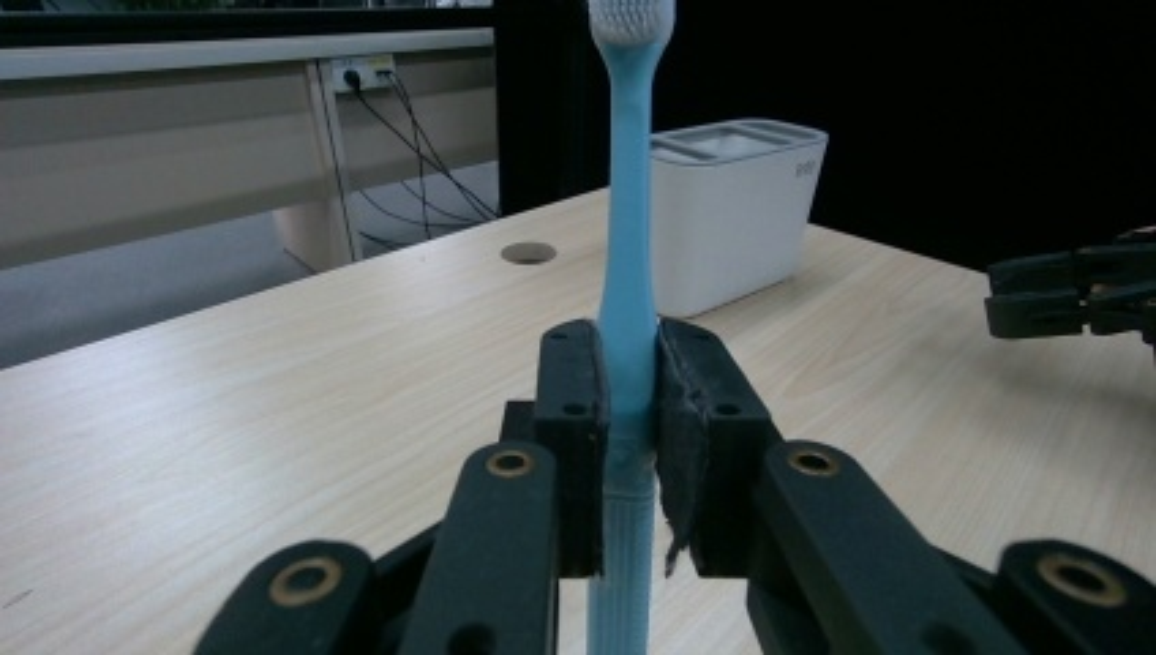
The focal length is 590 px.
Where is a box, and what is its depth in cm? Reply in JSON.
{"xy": [732, 206], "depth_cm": 38.6}
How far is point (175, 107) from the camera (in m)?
1.268
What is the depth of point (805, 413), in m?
0.331
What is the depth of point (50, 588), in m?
0.227
